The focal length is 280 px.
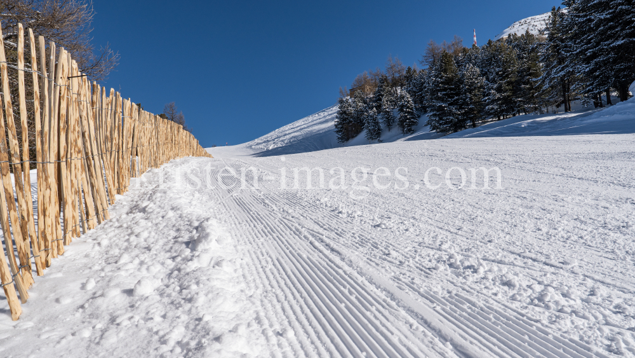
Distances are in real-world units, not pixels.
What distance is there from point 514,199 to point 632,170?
3027mm

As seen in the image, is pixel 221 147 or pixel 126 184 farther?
pixel 221 147

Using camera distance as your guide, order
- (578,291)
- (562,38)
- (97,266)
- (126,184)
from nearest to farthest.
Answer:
(578,291) < (97,266) < (126,184) < (562,38)

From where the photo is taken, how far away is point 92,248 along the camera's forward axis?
3.10 meters

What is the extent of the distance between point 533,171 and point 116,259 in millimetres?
7707

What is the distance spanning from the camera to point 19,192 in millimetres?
2262

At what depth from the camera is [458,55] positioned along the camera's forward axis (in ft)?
159

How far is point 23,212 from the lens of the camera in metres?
2.27

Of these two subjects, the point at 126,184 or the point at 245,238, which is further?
the point at 126,184

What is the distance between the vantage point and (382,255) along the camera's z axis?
301 centimetres

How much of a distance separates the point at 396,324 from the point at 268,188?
5121mm

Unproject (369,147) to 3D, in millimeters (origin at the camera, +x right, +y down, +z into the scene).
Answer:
(2770, -1645, 14633)

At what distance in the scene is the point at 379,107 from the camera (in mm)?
46156

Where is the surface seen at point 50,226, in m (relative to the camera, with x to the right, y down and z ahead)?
(-2.56, 0.45, 2.65)

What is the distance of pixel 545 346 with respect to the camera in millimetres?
1761

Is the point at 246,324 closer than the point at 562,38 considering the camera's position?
Yes

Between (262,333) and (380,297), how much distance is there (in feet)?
3.25

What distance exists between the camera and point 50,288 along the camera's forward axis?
233 cm

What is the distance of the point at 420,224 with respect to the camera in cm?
381

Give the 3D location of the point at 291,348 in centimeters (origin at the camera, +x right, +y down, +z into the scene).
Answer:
(-17, 112, 183)

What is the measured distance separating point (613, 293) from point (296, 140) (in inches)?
1963

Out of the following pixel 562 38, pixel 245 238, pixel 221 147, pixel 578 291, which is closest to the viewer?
pixel 578 291

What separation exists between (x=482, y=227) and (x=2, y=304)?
4722 millimetres
